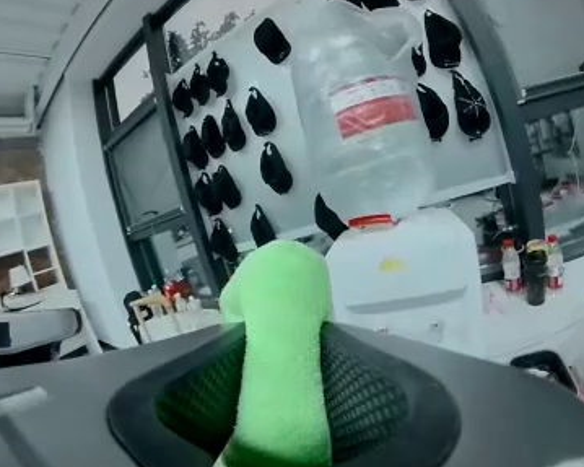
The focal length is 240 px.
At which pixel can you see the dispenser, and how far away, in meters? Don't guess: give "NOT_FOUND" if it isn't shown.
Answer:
(414, 266), 0.42 meters
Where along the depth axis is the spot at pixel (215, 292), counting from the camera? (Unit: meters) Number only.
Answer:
1.51
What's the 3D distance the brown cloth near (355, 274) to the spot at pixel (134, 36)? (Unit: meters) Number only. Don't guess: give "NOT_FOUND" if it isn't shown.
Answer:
NOT_FOUND
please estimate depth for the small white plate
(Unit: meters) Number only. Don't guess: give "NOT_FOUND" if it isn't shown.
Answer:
NOT_FOUND
